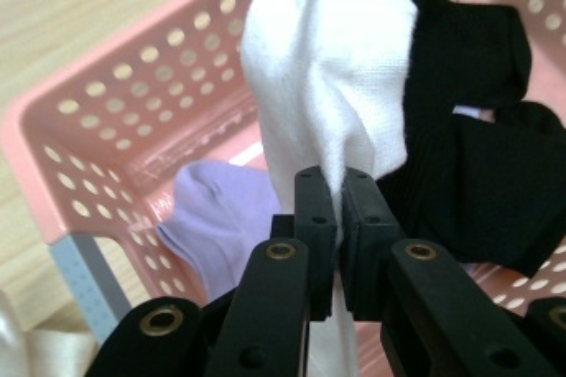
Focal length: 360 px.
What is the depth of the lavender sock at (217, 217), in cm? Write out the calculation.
Physical size ≈ 6.8 cm
Edges: (196, 272), (238, 167)
Apparent size = √((238 − 196)² + (272 − 167)²) = 113 px
Distance = focal length × physical size ÷ apparent size = 360 × 6.8 ÷ 113 = 21.7 cm
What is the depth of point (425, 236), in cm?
19.2
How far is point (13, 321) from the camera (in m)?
0.22
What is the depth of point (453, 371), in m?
0.05
